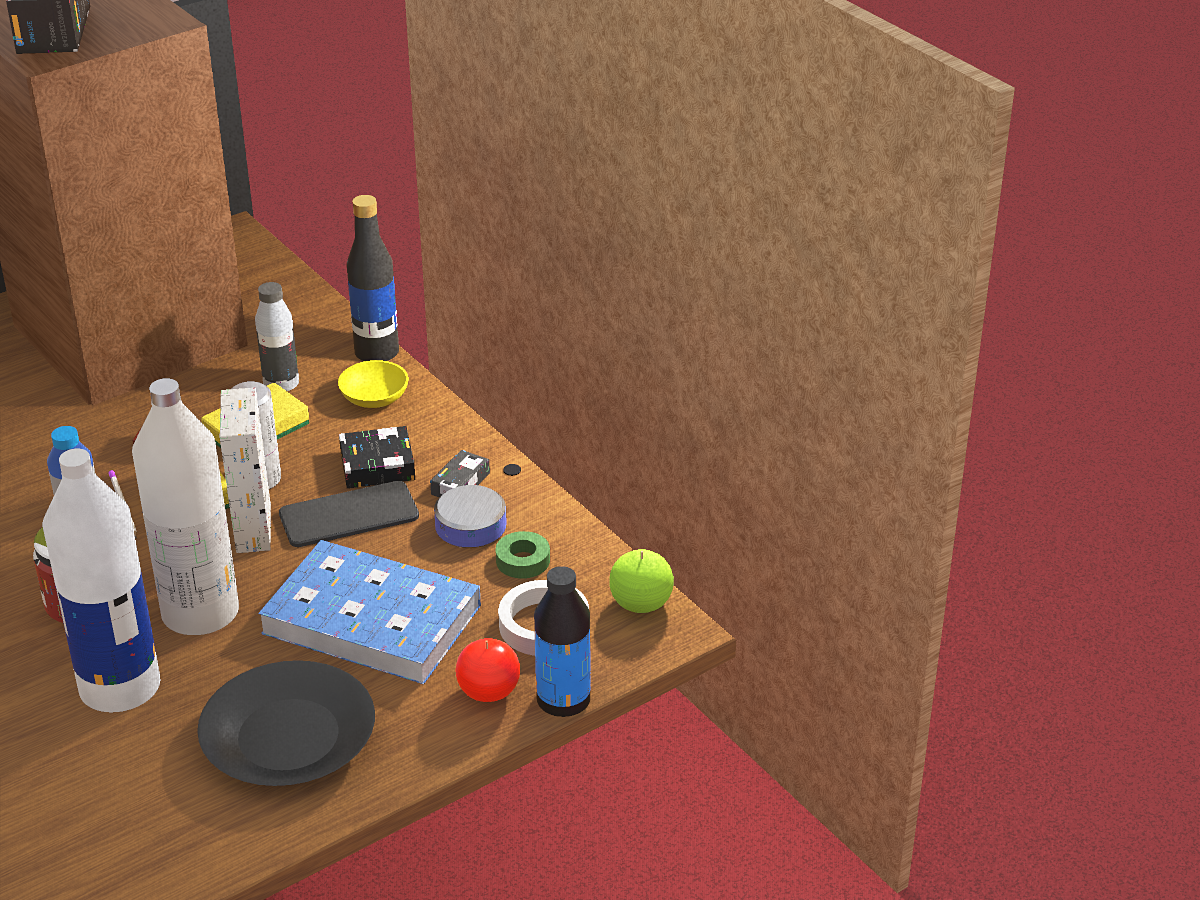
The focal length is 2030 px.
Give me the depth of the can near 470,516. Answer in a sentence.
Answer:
The camera is separated from the can near 470,516 by 2.39 meters.
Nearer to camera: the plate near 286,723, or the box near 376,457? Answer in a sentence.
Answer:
Between the plate near 286,723 and the box near 376,457, the one that comes first in depth is the plate.
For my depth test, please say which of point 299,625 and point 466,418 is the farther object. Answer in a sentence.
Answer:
In terms of distance to the camera, between point 299,625 and point 466,418 the larger belongs to point 466,418.
